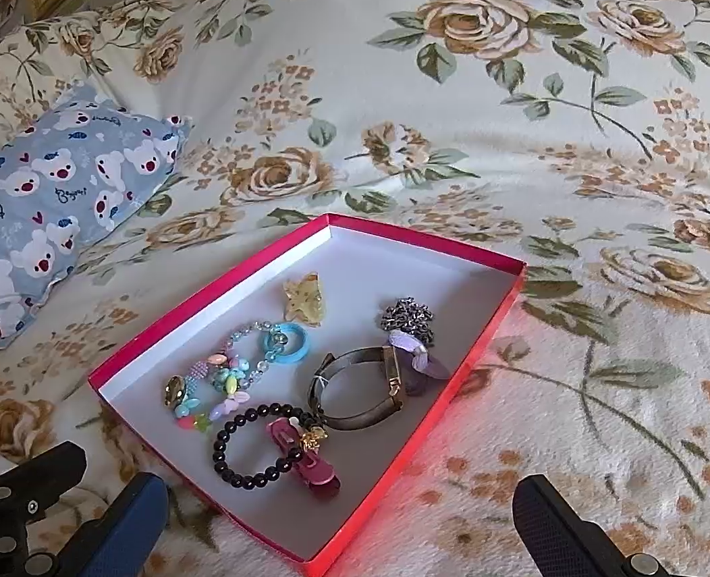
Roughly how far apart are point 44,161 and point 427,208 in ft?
1.938

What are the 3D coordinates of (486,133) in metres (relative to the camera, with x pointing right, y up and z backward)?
(0.188, 0.228, -0.551)

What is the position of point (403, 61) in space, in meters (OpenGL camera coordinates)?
(0.074, 0.346, -0.558)

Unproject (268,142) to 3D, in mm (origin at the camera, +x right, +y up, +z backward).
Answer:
(-137, 242, -640)

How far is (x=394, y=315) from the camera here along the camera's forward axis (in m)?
0.318

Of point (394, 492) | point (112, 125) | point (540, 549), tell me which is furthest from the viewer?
point (112, 125)

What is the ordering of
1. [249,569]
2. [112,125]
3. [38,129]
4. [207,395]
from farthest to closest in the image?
[112,125] > [38,129] > [207,395] > [249,569]

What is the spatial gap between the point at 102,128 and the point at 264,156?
0.313m

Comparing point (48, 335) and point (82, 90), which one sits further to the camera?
point (82, 90)

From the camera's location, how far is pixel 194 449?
22.4cm

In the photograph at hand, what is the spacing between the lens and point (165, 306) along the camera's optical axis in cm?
40.1

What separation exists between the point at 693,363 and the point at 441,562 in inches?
9.41

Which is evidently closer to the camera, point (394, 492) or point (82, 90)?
point (394, 492)

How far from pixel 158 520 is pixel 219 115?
72.9 centimetres

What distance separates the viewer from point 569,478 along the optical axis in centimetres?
17.7

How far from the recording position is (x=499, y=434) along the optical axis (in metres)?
0.213

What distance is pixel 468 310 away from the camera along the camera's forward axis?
31.8 centimetres

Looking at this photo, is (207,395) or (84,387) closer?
(207,395)

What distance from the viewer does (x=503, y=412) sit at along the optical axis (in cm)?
22.7

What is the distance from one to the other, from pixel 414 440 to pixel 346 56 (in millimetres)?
583

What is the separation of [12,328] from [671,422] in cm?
71.7

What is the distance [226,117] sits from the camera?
0.671 m

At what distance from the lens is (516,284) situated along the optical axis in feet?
0.998
